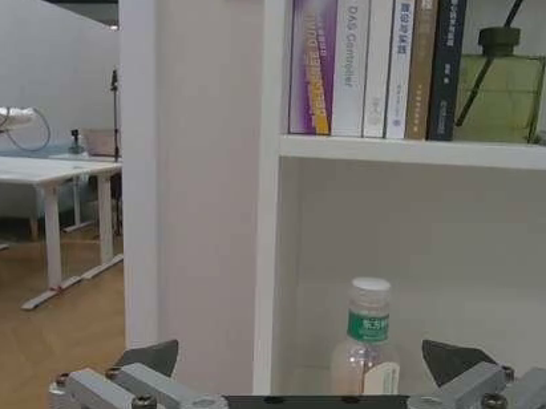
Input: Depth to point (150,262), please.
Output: I'd estimate 77.3 centimeters.
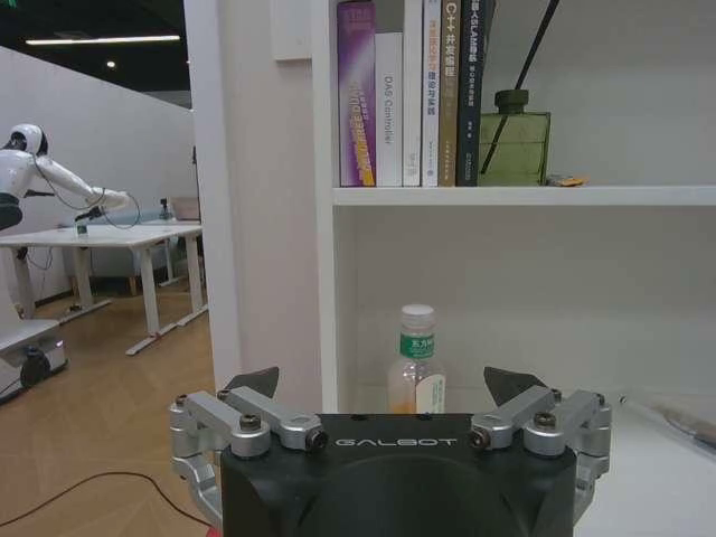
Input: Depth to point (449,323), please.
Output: I'd estimate 73.6 centimeters.
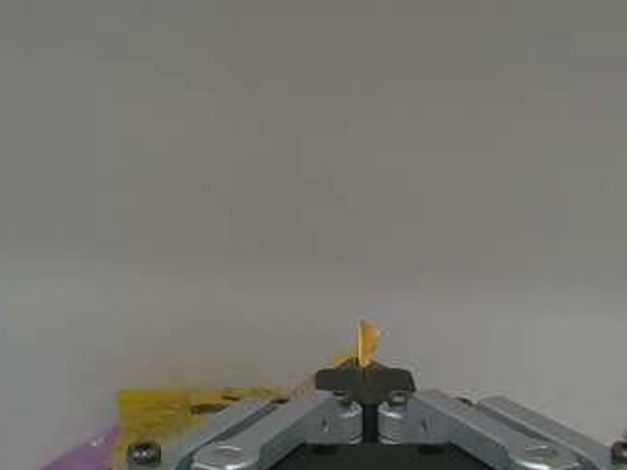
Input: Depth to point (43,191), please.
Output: I'd estimate 45.4 centimeters.
